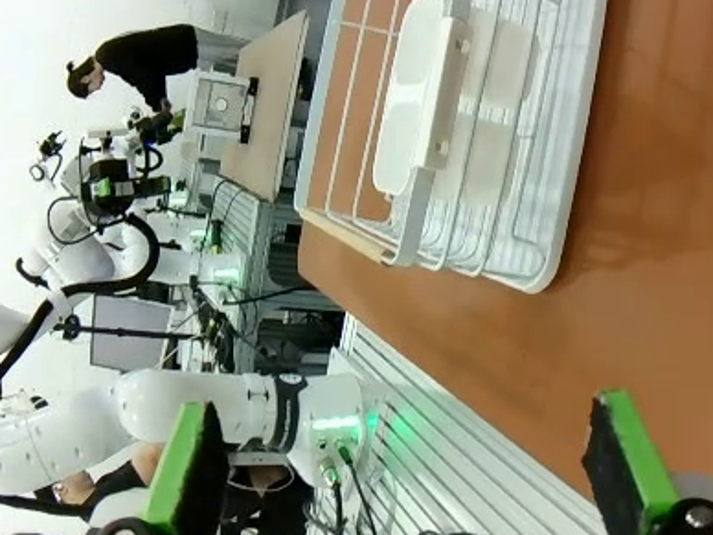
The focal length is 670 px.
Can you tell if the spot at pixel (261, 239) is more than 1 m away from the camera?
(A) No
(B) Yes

B

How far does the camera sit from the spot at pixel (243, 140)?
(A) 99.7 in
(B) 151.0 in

A

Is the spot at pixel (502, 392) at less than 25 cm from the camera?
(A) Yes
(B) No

B

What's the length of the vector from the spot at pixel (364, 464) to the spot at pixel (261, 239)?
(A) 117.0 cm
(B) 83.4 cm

A

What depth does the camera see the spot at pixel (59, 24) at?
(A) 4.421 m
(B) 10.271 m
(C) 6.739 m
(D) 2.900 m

A

